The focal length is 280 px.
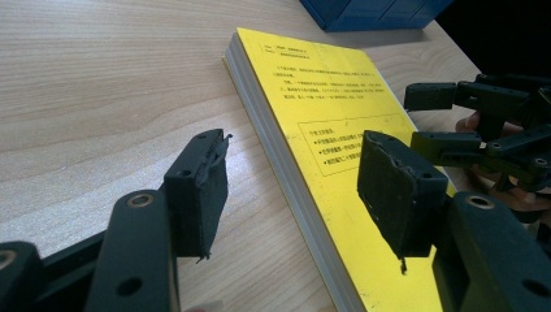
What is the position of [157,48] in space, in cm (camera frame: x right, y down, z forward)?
(-7.0, -6.4, 16.8)

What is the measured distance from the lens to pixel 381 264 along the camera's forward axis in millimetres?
141

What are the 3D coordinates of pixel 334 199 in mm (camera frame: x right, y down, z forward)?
(31, 23, 148)

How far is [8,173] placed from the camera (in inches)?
4.13

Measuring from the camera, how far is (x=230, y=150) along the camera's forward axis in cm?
15.7

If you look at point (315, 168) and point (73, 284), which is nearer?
point (73, 284)

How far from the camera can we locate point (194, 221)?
0.08 m

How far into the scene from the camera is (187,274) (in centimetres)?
11.6

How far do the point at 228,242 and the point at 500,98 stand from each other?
0.780ft

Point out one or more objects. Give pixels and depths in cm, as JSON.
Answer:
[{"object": "book", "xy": [325, 98], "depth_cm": 18.9}]

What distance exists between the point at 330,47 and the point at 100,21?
161 millimetres

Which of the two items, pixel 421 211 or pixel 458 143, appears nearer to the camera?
pixel 421 211

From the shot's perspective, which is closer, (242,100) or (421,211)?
(421,211)

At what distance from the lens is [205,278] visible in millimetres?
119

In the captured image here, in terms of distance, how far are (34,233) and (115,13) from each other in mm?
130

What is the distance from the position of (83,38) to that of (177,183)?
127 mm

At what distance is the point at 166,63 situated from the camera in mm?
165

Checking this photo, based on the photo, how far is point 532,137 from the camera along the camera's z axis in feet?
0.58
